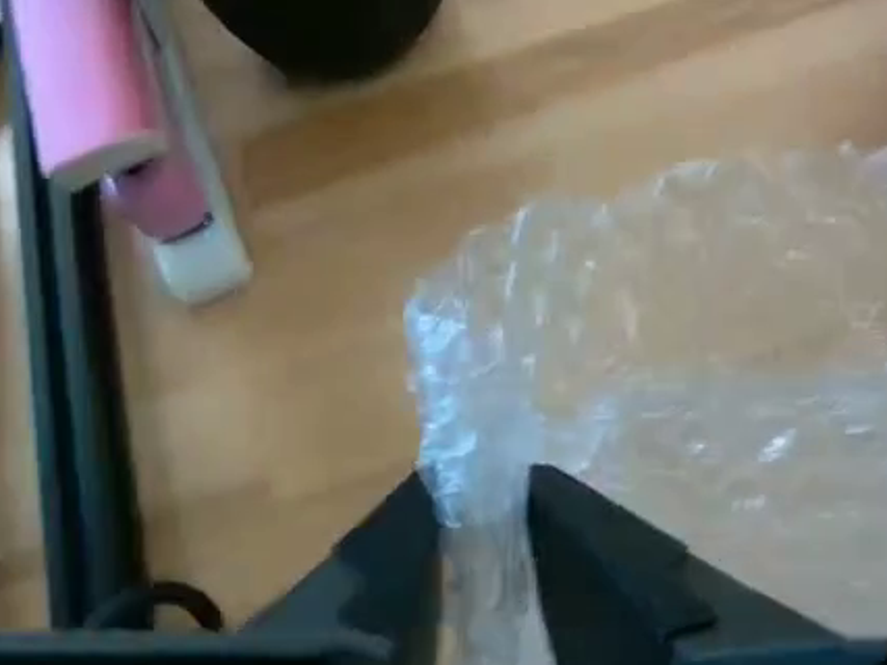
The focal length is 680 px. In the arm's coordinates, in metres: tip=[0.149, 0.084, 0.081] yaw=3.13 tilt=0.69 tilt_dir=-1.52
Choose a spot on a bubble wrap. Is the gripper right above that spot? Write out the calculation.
Bubble wrap: pixel (767, 339)
Going straight down, the gripper lands at: (478, 549)
Error right in the image ≈ 0.080 m
Error up in the image ≈ 0.052 m
Image right, in the arm's axes = (cos(yaw), sin(yaw)) = (cos(3.13), sin(3.13)) = (-1.000, 0.012)
Image up, in the arm's axes = (-sin(yaw), cos(yaw)) = (-0.012, -1.000)
Move = error right × image right + error up × image up = 0.080 × (-1.000, 0.012) + 0.052 × (-0.012, -1.000) = (-0.081, -0.051) m
Goal = tip + move = (0.149, 0.084) + (-0.081, -0.051) = (0.068, 0.033) m
Distance to move = √((-0.081)² + (-0.051)²) = 0.096 m
Lined up (within 0.02 m)? 0.096 ≥ 0.02, so no
